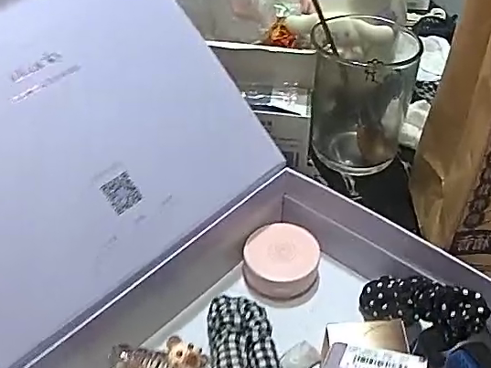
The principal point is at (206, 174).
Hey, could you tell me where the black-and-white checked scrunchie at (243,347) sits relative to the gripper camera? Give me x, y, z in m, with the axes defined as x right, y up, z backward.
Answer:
(0.018, -0.086, -0.281)
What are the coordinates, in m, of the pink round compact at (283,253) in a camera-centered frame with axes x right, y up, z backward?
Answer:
(0.049, -0.047, -0.360)
